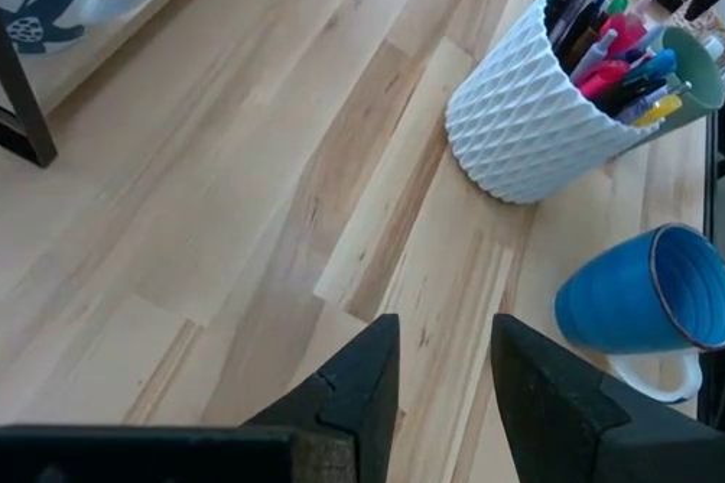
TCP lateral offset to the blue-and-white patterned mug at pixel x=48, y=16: left: 16.6 cm
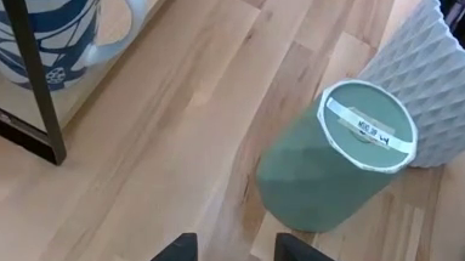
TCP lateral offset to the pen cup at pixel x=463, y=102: right: 17.6 cm
